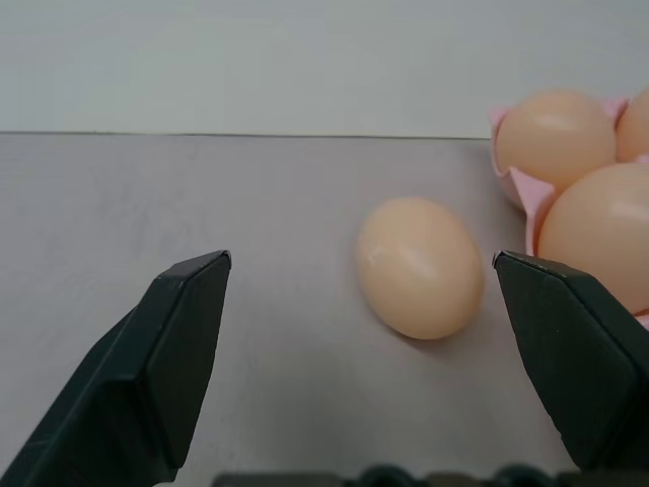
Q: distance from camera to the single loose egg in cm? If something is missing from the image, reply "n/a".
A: 12.1
